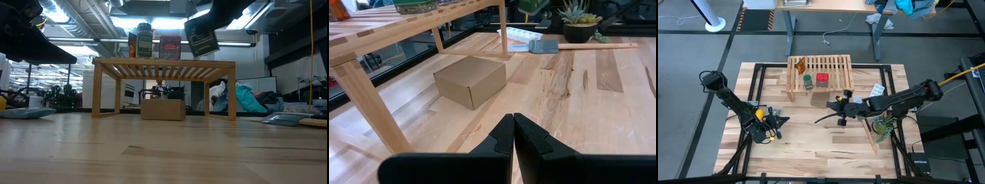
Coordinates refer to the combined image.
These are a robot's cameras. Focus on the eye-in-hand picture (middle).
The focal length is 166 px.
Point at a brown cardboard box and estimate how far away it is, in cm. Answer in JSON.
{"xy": [472, 80], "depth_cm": 30.7}
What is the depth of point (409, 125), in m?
0.30
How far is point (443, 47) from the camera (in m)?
0.65
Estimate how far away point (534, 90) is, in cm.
35.0
